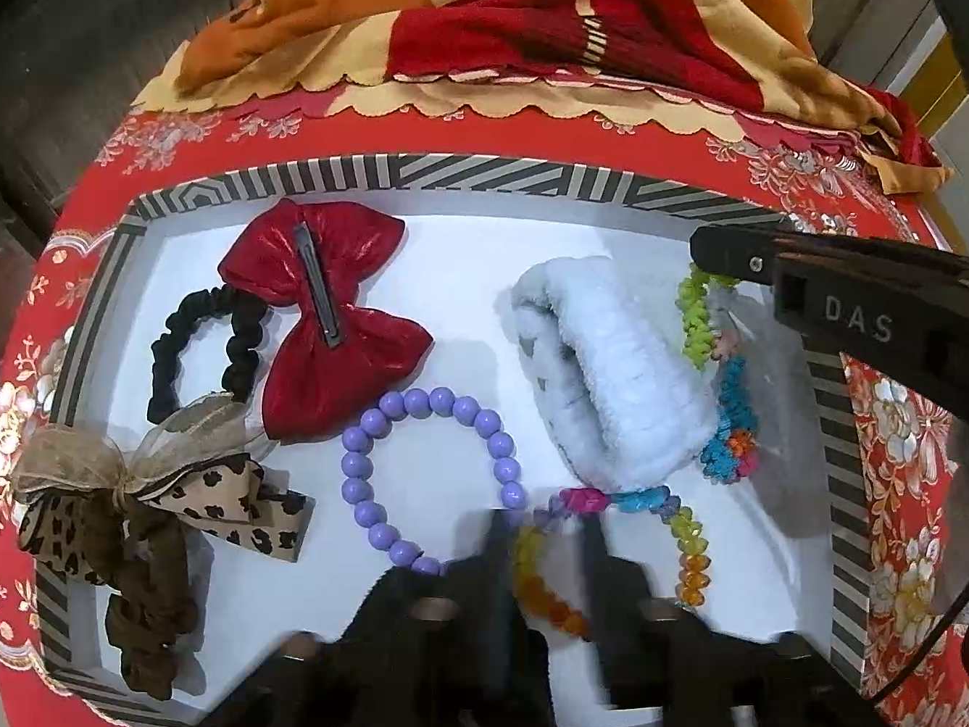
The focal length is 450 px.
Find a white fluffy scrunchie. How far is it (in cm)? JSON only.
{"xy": [625, 409], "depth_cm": 13.1}
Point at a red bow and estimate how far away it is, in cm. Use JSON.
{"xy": [319, 386], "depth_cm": 14.4}
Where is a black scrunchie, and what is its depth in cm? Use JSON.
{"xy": [222, 301], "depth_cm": 14.8}
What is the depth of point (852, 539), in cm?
14.0
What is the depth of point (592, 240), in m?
0.19
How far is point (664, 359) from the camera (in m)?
0.14
